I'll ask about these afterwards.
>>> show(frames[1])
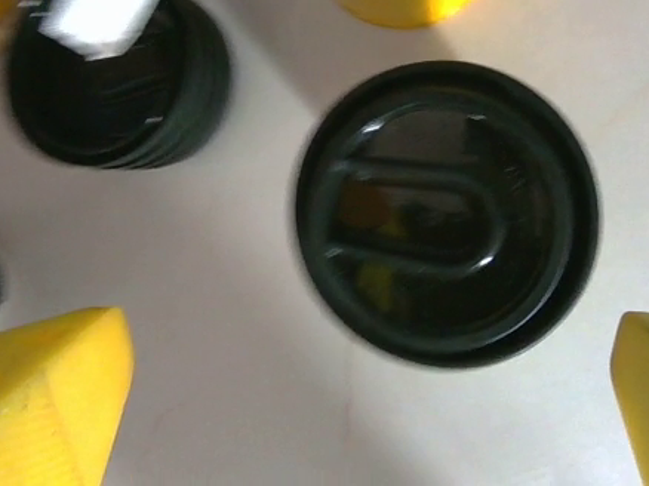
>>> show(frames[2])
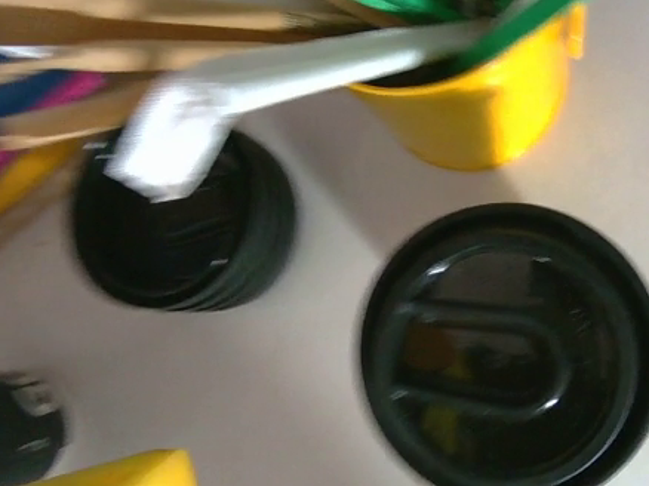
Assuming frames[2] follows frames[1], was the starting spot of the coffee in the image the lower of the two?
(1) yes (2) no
2
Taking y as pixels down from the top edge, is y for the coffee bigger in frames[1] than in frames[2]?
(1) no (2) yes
1
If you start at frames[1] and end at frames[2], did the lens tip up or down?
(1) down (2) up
2
